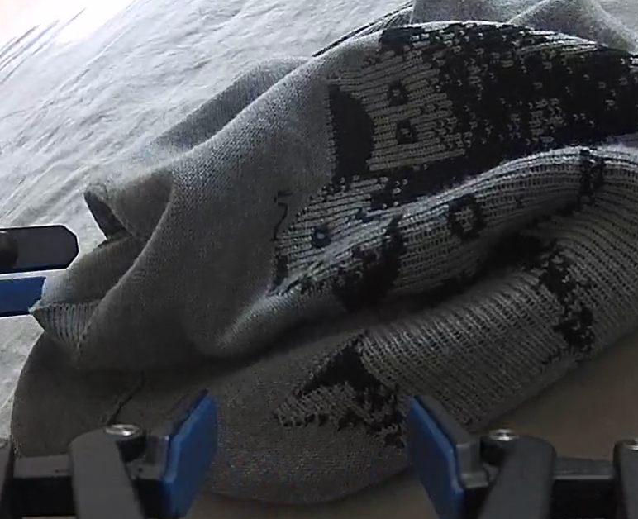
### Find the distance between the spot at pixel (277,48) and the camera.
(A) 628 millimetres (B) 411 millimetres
B

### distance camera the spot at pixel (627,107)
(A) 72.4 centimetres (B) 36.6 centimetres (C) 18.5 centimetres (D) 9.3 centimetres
C

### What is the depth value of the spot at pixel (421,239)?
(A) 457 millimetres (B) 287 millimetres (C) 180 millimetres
C

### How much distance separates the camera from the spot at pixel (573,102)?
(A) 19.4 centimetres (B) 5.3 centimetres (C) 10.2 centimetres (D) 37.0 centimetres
A

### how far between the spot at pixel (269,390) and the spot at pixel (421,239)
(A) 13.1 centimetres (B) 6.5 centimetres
B

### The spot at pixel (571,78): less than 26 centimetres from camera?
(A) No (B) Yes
B

